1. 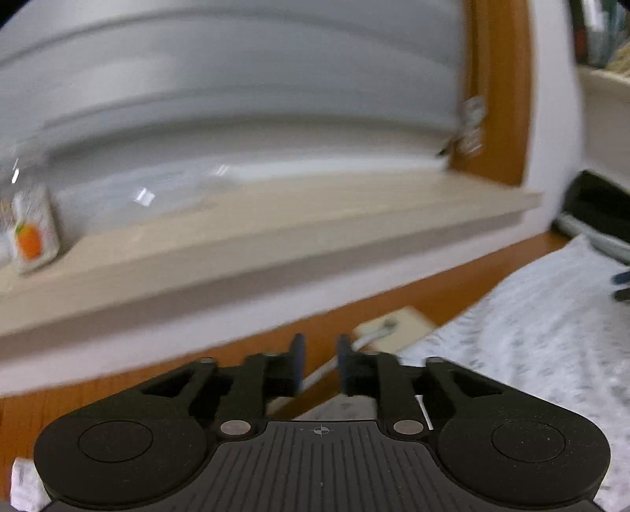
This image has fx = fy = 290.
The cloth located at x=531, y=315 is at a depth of 266 mm.
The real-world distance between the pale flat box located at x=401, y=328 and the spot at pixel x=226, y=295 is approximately 159 mm.
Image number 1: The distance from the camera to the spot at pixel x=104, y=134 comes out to 173 mm.
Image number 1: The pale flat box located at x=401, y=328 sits 267 mm from the camera.
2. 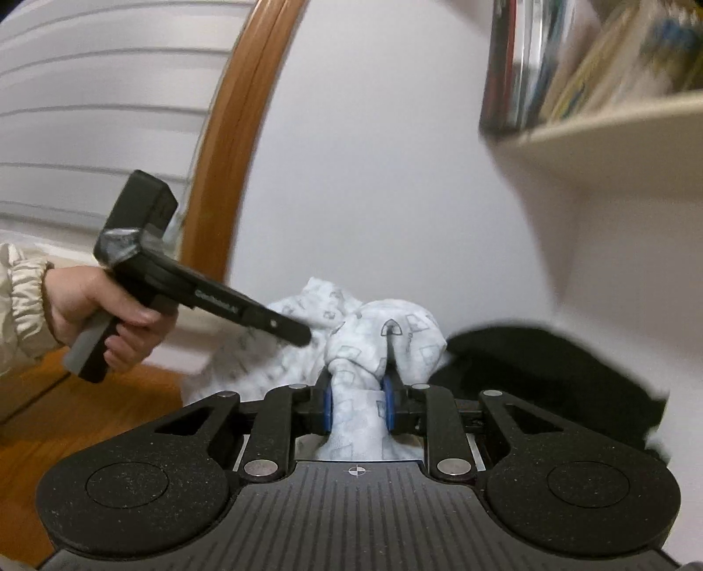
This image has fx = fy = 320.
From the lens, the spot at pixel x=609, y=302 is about 454 mm away.
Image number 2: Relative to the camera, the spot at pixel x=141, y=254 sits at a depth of 179 mm.
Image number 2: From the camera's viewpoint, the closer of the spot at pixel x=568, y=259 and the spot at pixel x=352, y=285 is the spot at pixel x=352, y=285.
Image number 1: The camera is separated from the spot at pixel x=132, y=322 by 195 mm.
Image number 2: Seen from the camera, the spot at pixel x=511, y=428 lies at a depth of 65 mm.
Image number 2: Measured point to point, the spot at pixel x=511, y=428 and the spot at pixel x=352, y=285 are 414 mm apart.
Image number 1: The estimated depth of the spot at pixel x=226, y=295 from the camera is 231 mm.
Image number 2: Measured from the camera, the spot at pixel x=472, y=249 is 511 mm away.
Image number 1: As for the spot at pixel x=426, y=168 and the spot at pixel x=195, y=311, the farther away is the spot at pixel x=426, y=168.
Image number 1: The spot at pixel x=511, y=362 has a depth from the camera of 203 mm.
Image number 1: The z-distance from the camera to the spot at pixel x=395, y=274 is 324 mm.
